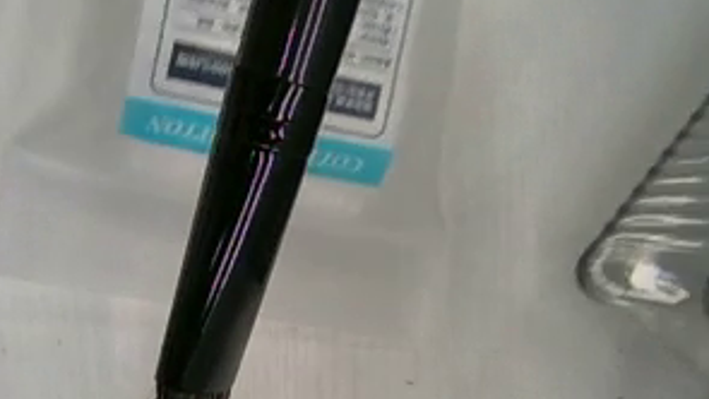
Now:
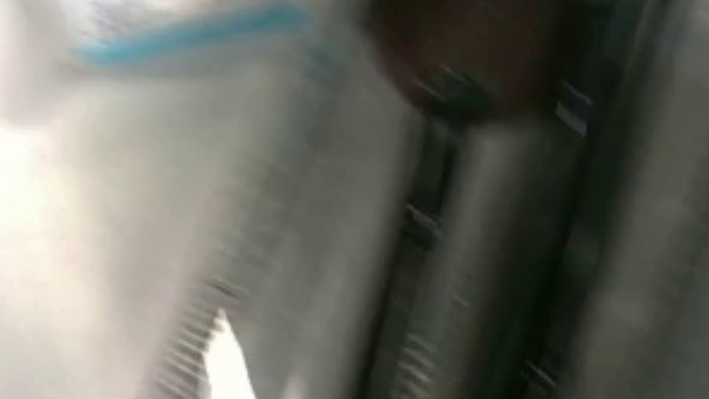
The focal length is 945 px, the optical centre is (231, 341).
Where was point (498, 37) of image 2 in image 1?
out of view
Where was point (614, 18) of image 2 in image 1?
out of view
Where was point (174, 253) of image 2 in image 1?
out of view
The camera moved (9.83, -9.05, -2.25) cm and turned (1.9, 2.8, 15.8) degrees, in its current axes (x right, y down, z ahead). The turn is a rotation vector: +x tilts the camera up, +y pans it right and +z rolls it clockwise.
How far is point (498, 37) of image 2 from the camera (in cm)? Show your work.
Match in image 1: out of view, so can't triangulate
Depth ≈ 23.1 cm
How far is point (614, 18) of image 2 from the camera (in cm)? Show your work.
Match in image 1: out of view, so can't triangulate
Depth ≈ 24.0 cm
